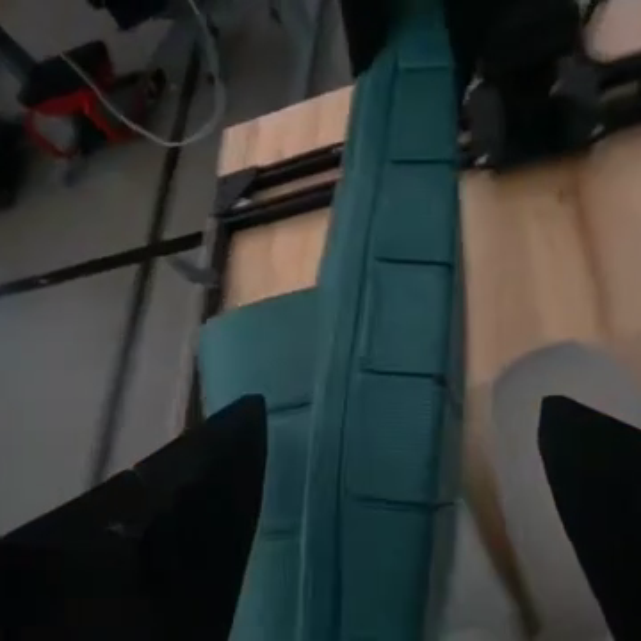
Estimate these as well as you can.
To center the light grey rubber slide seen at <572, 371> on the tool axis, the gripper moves 10.0 cm right and 6.5 cm down.
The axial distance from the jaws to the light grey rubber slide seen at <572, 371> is 16.8 cm.
